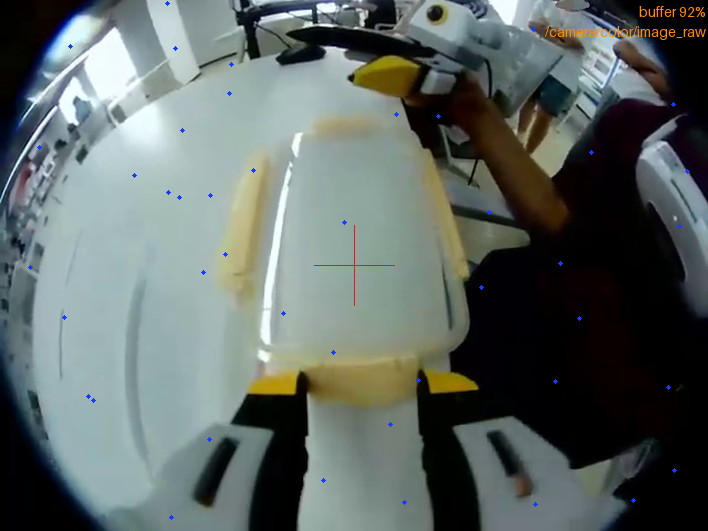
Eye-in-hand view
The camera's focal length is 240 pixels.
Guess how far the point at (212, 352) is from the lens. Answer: About 129 mm
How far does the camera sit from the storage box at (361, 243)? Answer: About 157 mm
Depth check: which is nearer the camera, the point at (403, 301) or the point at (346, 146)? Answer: The point at (403, 301)
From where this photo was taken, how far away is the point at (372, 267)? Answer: About 150 mm
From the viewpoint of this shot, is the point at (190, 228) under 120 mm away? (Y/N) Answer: N
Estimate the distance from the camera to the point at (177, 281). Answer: About 148 mm
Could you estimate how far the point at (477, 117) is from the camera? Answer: About 227 mm
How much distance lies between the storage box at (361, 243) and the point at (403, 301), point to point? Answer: About 48 mm
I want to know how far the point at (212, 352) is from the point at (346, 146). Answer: About 202 mm
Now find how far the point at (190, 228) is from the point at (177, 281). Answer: About 50 mm
